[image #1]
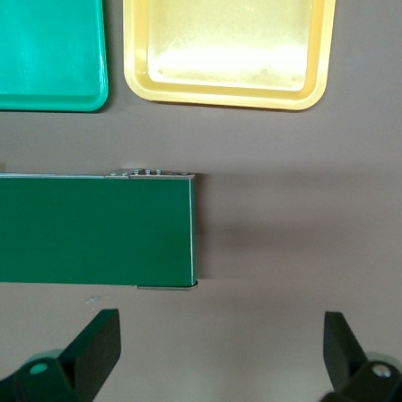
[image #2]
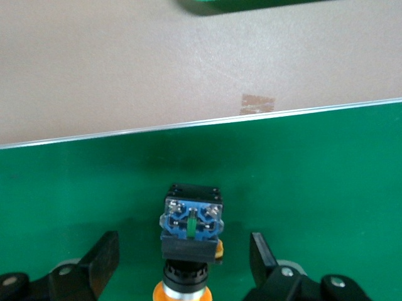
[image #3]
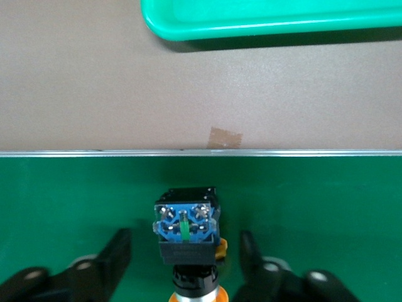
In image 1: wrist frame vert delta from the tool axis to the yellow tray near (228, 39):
up by 23.0 cm
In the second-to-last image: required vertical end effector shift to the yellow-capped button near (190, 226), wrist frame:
up by 2.4 cm
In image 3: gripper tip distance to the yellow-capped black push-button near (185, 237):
3.5 cm
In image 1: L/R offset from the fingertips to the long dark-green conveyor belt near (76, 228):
left by 21.6 cm
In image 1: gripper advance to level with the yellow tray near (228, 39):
33.2 cm
